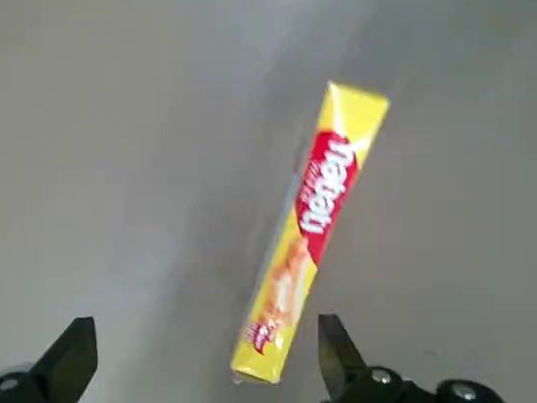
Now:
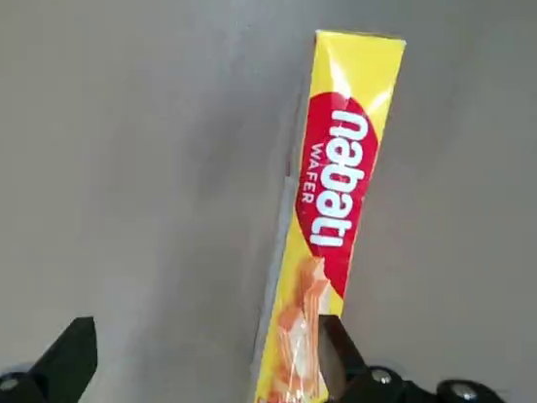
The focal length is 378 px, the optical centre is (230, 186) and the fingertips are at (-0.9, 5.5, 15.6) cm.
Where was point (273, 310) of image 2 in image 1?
[269, 268]
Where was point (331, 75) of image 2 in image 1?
[333, 117]
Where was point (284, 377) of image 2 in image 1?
[270, 309]
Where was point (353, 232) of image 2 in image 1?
[331, 225]
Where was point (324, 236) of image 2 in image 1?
[311, 224]
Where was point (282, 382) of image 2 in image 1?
[268, 312]
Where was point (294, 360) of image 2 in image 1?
[278, 300]
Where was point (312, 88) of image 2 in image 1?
[319, 122]
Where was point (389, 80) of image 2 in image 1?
[371, 128]
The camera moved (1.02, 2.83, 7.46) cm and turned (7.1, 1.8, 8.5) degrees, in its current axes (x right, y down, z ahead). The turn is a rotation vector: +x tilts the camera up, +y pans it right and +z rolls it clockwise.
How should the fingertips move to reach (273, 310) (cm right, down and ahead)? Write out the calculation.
Match in image 1: (269, 268)
Lens distortion: small
Corrected for the turn = (269, 268) rotated by (-7.1, -1.8, -8.5) degrees = (274, 312)
Disparity in y = 312 - 310 = 2 px, too small to triangulate
Depth by eye ≈ 16.0 cm
Right of the camera = (x - centre x) * depth / focal length = (273 - 230) * 16.0 / 378 = 1.8 cm
Down from the camera = (y - centre y) * depth / focal length = (310 - 186) * 16.0 / 378 = 5.2 cm
From the fingertips = (right, down, depth) - fingertips = (1.8, 5.2, 16.0) - (-0.9, 5.5, 15.6) = (2.7, -0.3, 0.4) cm
Is that point where the fingertips would close? maybe
